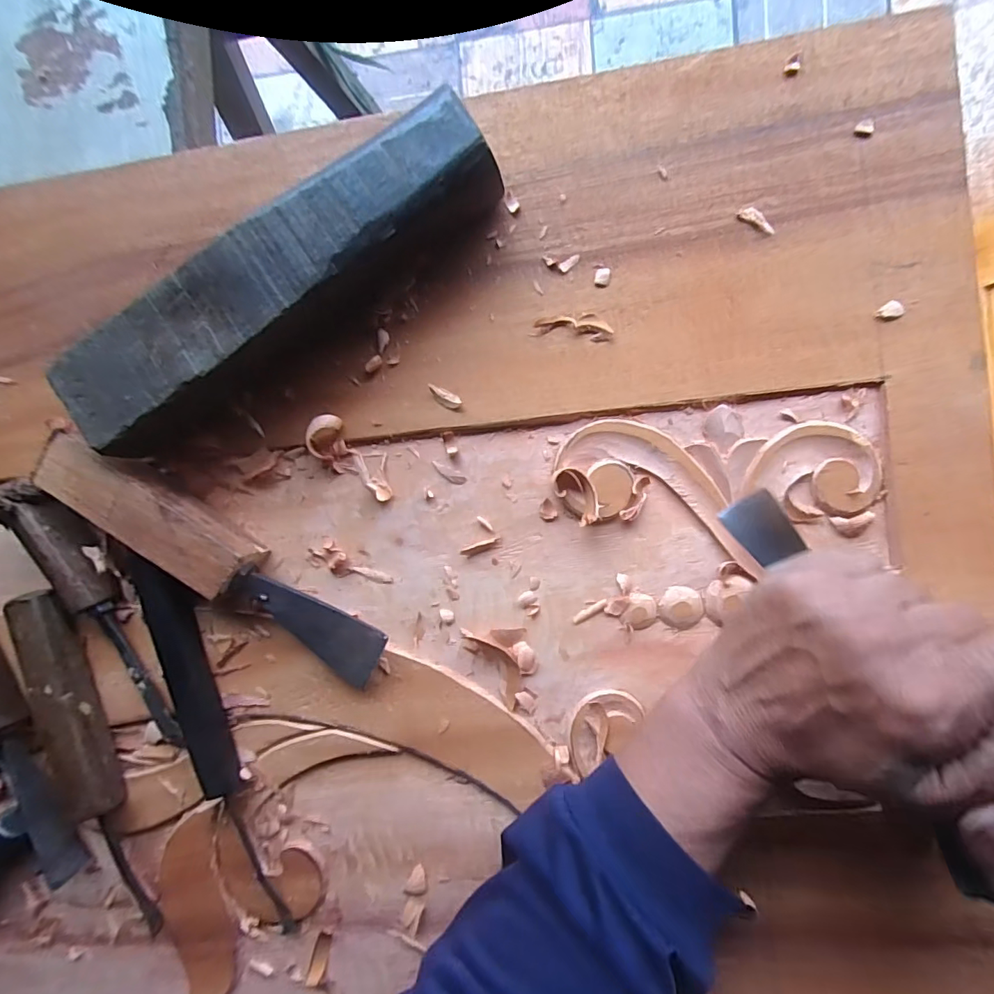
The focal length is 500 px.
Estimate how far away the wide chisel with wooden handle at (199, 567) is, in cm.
28.9
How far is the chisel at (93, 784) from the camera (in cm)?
30.6
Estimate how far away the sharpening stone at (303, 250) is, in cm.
27.3
